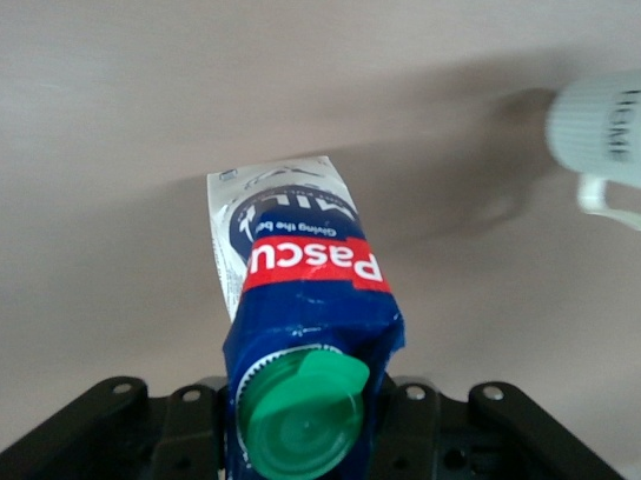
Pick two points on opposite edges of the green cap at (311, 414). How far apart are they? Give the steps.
True span ≈ 2.9 cm
Opposite edges: (238, 414), (363, 414)
Apparent span = 363 - 238 = 125 px
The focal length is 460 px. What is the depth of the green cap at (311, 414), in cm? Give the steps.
Distance from the camera = focal length · true span / apparent span = 460 · 2.9 / 125 = 10.7 cm
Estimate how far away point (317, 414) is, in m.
0.109
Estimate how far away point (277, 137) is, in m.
0.348
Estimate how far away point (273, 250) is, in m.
0.138
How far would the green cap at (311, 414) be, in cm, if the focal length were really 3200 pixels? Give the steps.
Distance from the camera = focal length · true span / apparent span = 3200 · 2.9 / 125 = 74.2 cm
